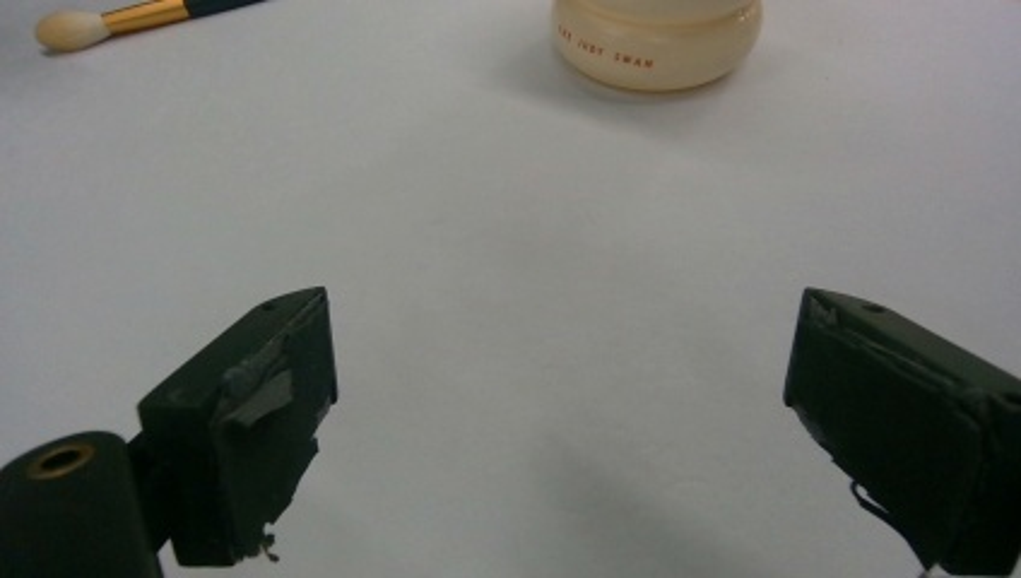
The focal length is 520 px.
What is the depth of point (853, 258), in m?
0.185
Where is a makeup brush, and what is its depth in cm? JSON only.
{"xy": [68, 30], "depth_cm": 29.9}
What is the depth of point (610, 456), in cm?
14.6
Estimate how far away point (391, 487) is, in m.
0.144
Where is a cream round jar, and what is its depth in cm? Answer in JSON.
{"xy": [651, 44], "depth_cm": 22.9}
